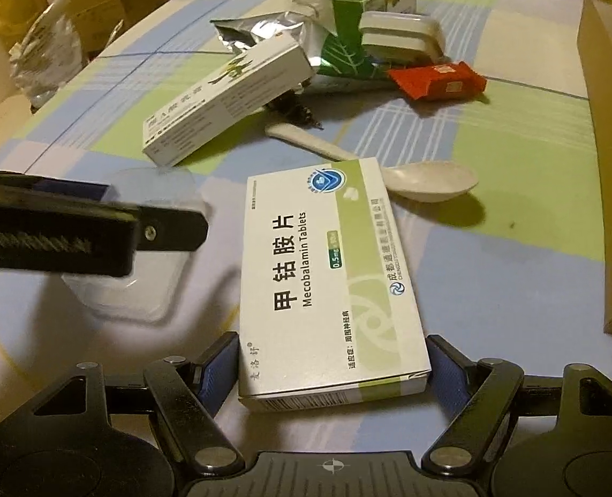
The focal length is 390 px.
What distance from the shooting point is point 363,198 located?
0.165 metres

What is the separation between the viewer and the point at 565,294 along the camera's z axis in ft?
0.539

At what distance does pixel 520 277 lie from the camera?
175 mm

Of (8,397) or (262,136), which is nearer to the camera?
(8,397)

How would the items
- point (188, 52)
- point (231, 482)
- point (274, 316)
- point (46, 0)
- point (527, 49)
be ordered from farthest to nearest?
point (46, 0)
point (188, 52)
point (527, 49)
point (274, 316)
point (231, 482)

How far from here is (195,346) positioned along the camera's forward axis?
0.183m

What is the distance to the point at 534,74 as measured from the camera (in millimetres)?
277

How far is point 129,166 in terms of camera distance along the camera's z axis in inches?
11.13

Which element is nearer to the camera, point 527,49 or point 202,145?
point 202,145

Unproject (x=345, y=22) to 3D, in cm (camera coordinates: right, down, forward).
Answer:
(3.1, -19.1, 30.0)

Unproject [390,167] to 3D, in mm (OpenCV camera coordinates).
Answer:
(46, -44, 212)

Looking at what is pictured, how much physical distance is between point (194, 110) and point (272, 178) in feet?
0.332

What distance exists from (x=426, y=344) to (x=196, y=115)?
0.200 meters

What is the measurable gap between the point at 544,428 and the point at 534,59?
0.317 metres

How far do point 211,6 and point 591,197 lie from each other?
1.718 feet

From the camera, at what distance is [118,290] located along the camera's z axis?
21.2 centimetres

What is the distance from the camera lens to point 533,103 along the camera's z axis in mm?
255

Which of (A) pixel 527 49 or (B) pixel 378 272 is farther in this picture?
(A) pixel 527 49

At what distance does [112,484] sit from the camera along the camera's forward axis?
0.047m

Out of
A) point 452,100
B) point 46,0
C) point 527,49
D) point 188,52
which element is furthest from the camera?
point 46,0

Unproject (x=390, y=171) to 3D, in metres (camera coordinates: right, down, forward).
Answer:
(0.045, -0.042, 0.211)

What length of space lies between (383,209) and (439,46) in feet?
0.615

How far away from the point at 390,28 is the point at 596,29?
17.1 cm
